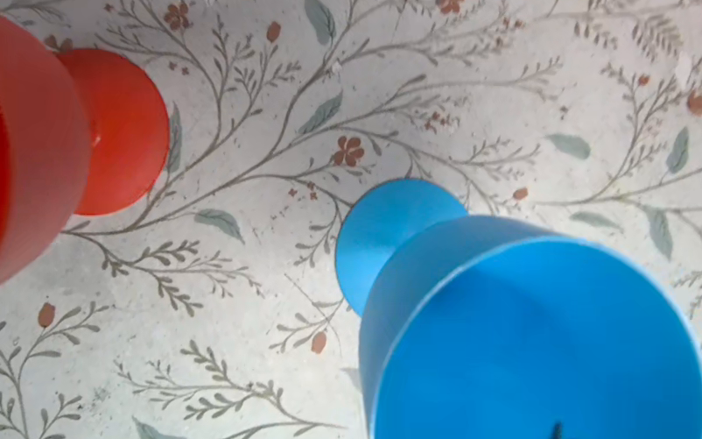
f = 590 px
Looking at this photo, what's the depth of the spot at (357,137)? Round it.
Around 29 centimetres.
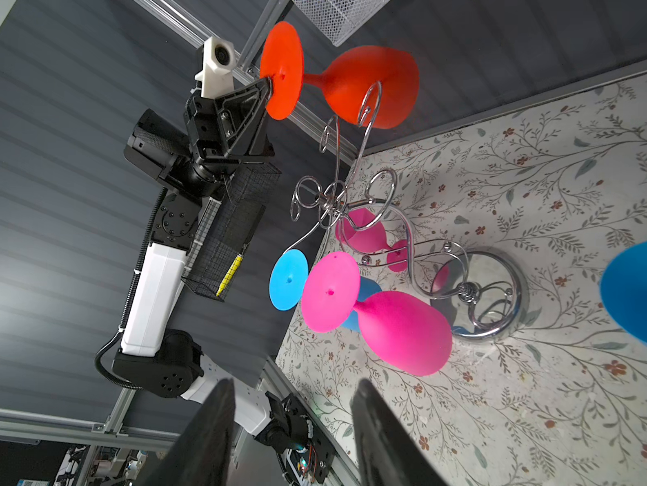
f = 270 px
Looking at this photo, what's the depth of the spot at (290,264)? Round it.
Around 37 centimetres.
